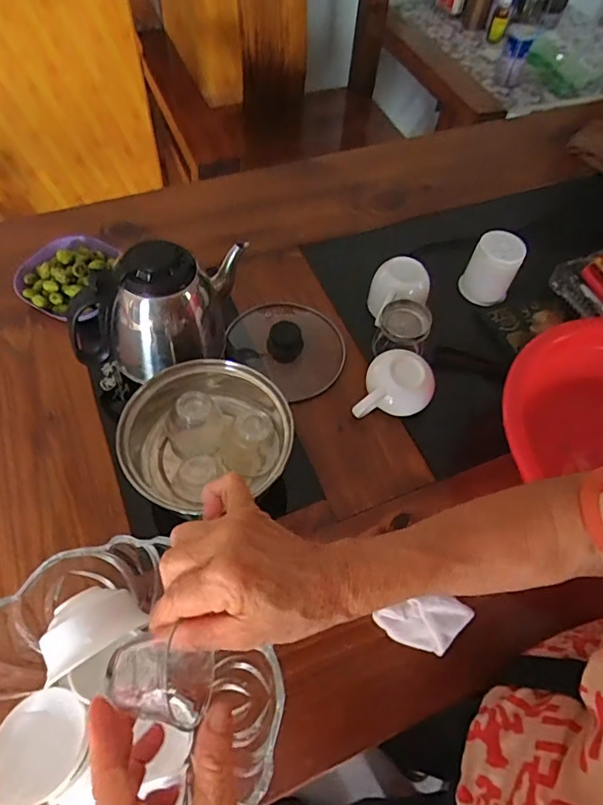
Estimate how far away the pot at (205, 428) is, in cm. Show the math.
Endpoints: (115, 435), (294, 435)
True size ≈ 18.6 cm
Apparent size = 294 − 115 = 179 px
Focal length ≈ 520 px
Depth = focal length × true size ÷ apparent size = 520 × 18.6 ÷ 179 = 54.0 cm
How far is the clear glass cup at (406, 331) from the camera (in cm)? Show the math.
Endpoints: (375, 325), (431, 325)
True size ≈ 7.0 cm
Apparent size = 431 − 375 = 56 px
Depth = focal length × true size ÷ apparent size = 520 × 7.0 ÷ 56 = 65.0 cm
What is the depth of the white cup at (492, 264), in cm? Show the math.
Endpoints: (510, 232), (474, 304)
True size ≈ 11.2 cm
Apparent size = √((510 − 474)² + (304 − 232)²) = 80 px
Depth = focal length × true size ÷ apparent size = 520 × 11.2 ÷ 80 = 72.8 cm
